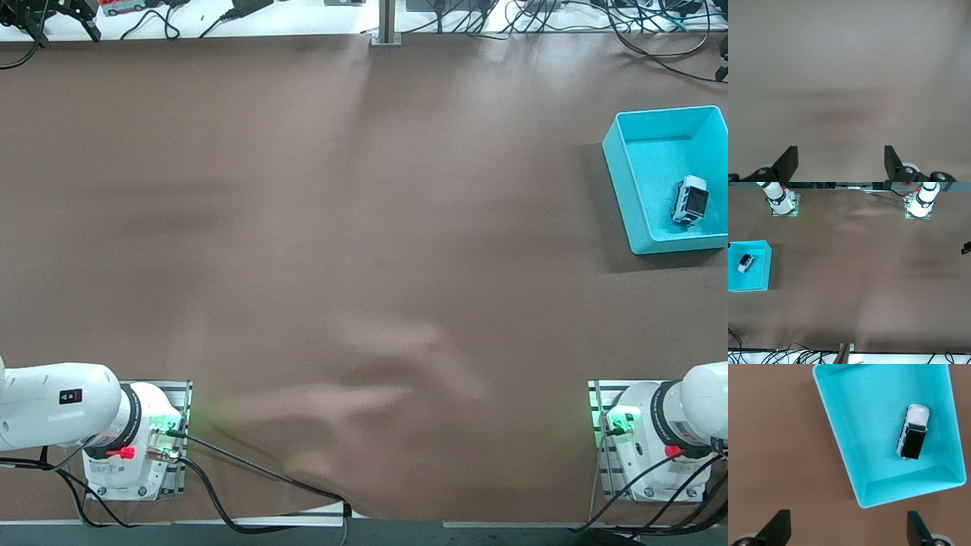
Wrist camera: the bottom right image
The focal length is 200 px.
If I wanted my jaws lined up with the jeep at pixel x=914, y=431, how far would I slide sideways? Answer in centimetres.
Right by 12.7 centimeters.
What advance is still needed to bring the fingertips level with the jeep at pixel x=914, y=431? Answer in centimetres.
29.1 centimeters.
Homework: given the wrist camera view, must the robot's hand move up or down to point directly at the jeep at pixel x=914, y=431?
Up.
